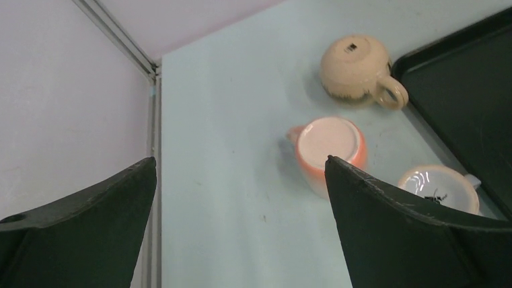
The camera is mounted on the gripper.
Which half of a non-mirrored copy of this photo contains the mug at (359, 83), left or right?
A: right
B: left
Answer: A
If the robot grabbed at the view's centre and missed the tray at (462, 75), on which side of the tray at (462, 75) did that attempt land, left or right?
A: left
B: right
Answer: A
